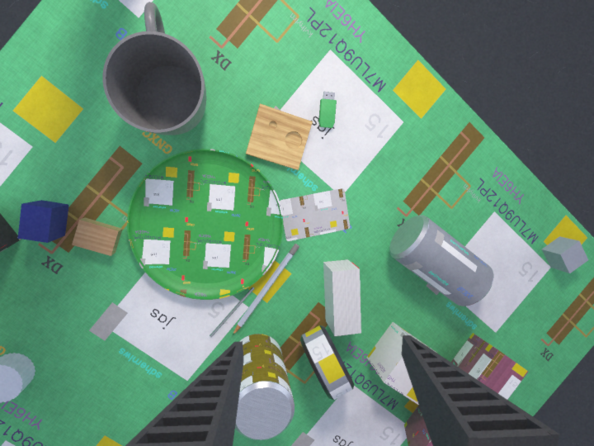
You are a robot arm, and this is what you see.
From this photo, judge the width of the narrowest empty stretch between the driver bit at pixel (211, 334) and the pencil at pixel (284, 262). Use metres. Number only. 0.008
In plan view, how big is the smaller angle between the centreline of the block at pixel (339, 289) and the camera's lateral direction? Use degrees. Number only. 87
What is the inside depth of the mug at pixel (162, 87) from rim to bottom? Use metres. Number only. 0.093
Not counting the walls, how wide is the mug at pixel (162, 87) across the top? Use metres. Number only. 0.084
